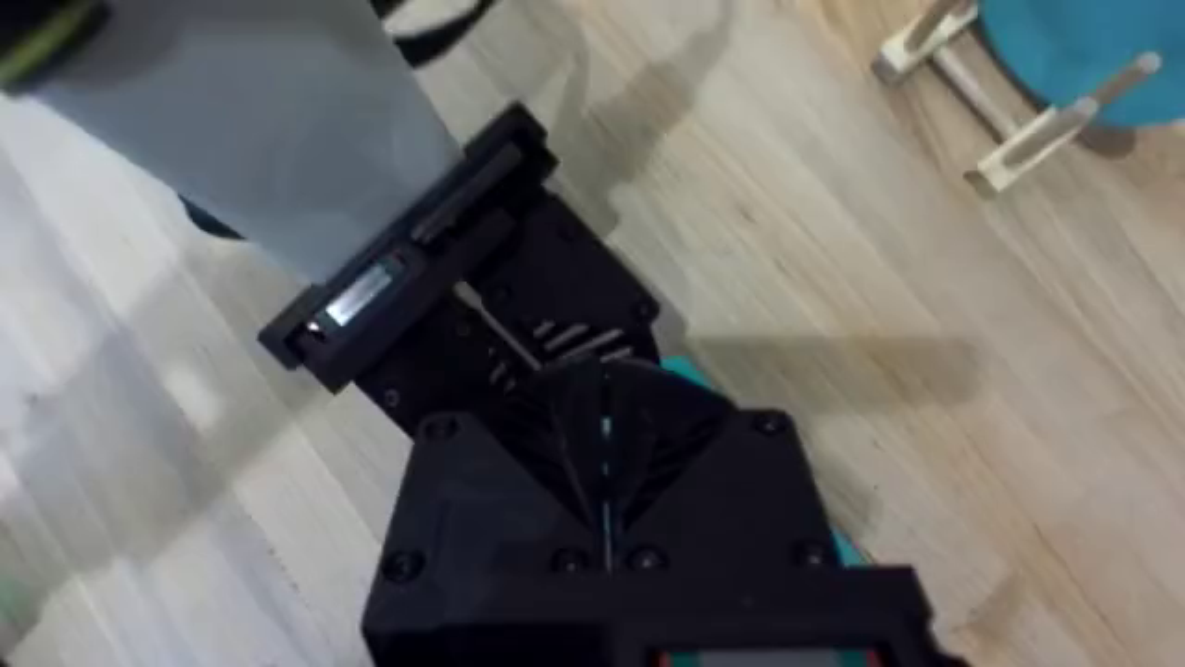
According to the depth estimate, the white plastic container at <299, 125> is fourteen centimetres from the camera.
